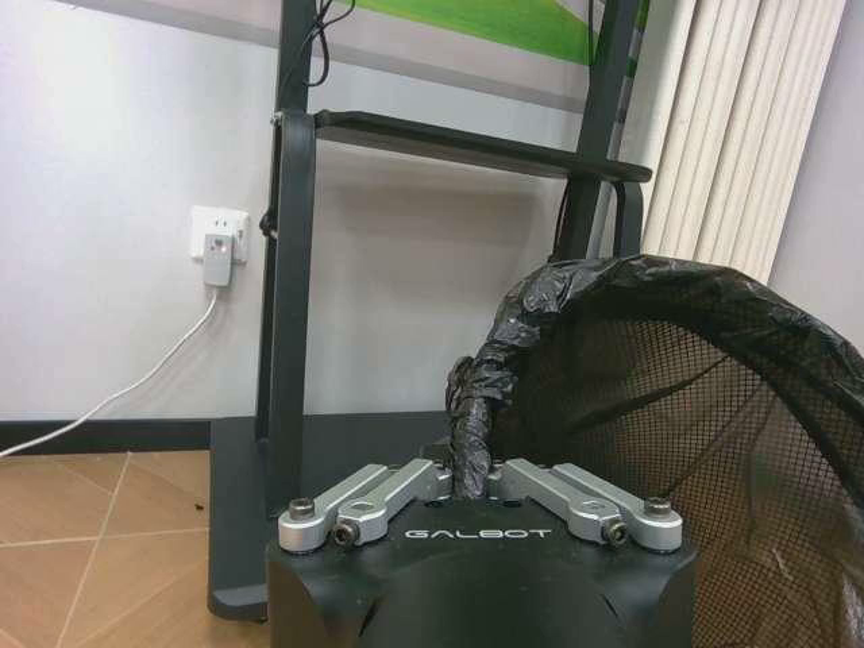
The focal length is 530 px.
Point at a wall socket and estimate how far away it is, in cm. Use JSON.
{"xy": [219, 219], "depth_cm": 86.8}
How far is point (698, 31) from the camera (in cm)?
90.4
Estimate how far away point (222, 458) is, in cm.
79.5
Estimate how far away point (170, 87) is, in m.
0.799
